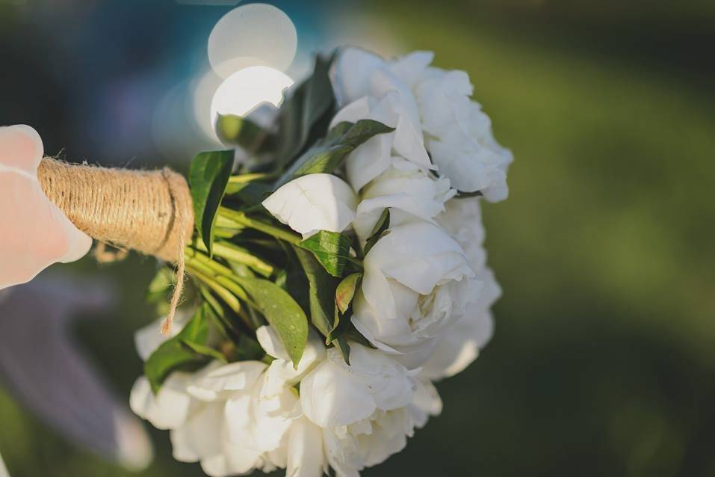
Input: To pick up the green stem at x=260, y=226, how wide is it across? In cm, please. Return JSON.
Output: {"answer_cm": 0.6}
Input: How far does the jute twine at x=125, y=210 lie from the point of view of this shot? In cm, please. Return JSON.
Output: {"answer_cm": 62.7}
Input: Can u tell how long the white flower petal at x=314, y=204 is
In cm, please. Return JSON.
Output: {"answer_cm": 5.5}
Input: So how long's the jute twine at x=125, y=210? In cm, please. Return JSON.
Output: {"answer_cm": 10.6}
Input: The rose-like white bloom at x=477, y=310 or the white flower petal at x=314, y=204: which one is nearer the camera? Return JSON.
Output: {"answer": "white flower petal"}
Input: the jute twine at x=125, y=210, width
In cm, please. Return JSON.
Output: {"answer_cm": 5.4}
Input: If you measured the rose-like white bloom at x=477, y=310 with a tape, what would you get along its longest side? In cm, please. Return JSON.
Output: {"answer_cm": 12.0}
